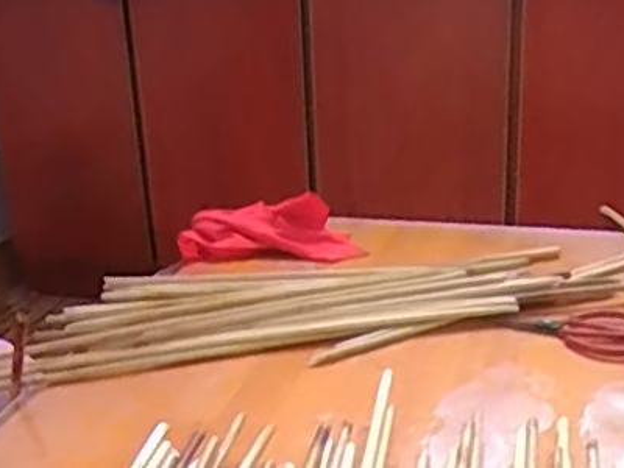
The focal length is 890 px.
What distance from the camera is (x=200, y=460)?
0.669 m

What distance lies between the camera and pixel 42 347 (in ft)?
2.859

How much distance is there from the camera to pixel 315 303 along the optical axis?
36.80 inches

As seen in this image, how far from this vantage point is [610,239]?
1069mm

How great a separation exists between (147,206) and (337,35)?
548mm

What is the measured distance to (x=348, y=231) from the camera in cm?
113.6

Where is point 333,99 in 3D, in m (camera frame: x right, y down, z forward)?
(0.037, -0.237, 1.562)

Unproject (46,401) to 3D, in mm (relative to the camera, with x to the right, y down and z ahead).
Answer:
(-249, 157, 823)

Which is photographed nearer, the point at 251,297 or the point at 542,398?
the point at 542,398

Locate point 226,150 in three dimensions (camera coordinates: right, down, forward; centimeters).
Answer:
(-16.7, -16.3, 173.7)

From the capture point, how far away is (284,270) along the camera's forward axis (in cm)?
103.2

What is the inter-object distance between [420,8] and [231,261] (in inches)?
24.39

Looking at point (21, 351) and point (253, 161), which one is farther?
point (253, 161)

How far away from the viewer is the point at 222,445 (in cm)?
69.1

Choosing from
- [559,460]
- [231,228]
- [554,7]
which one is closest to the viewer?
[559,460]

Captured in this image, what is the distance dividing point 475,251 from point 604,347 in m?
0.249

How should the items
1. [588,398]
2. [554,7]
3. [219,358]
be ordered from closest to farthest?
[588,398] < [219,358] < [554,7]

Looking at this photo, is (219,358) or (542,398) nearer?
(542,398)

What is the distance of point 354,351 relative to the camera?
875mm

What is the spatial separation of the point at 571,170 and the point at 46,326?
929mm

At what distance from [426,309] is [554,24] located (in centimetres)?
68.5

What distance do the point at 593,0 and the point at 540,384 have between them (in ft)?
2.583

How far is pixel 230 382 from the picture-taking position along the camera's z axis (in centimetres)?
83.2
